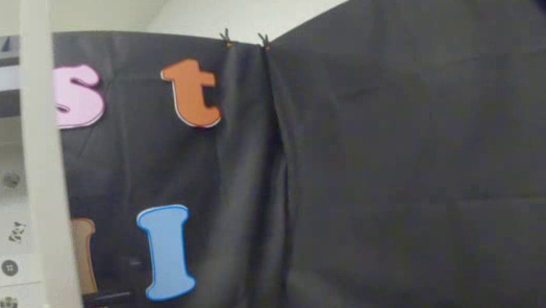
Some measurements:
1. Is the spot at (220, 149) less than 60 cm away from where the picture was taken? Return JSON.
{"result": false}
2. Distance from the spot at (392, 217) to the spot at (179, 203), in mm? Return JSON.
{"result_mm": 528}
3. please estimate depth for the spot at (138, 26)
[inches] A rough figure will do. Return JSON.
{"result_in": 82}
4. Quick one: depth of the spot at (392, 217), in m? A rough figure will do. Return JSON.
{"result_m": 0.76}
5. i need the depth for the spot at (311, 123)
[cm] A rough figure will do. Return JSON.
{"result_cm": 98}
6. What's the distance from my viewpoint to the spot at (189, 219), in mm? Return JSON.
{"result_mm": 838}
